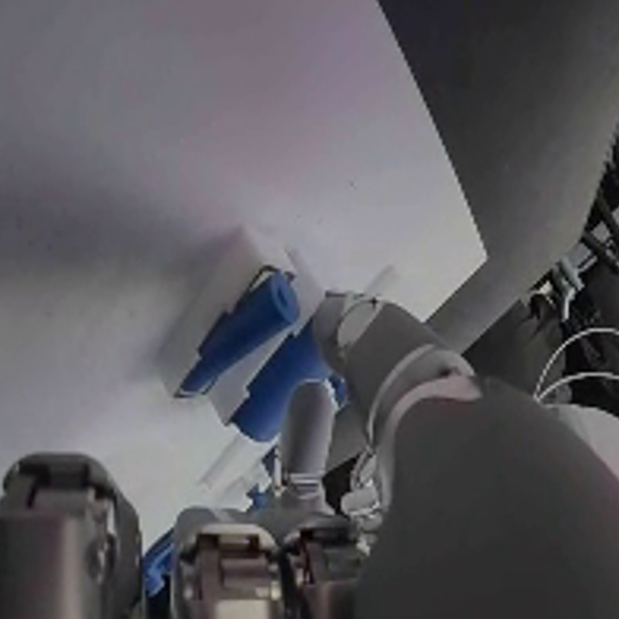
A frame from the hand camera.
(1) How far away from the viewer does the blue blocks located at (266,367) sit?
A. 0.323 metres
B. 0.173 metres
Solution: B
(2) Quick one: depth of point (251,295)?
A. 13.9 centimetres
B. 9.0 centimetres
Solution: A
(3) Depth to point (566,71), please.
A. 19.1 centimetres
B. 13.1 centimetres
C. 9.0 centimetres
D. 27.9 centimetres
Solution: A
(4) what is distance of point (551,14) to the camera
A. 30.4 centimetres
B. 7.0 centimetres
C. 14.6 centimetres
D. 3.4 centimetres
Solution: C
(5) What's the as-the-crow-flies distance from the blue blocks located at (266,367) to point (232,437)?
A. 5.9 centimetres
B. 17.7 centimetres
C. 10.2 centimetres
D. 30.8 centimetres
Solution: C
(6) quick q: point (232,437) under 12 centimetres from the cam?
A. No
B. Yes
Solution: A
